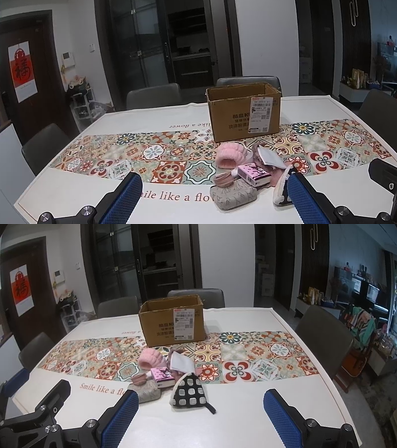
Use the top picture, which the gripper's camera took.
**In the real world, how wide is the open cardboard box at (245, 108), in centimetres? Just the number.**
23.3

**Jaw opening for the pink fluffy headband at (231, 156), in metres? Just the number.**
0.079

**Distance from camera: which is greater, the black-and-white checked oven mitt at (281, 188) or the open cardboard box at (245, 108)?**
open cardboard box

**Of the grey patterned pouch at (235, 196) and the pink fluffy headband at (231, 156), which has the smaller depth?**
grey patterned pouch

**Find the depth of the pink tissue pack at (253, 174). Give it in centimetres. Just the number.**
38.6

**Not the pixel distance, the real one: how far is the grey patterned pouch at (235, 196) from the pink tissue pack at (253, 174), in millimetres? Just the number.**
69

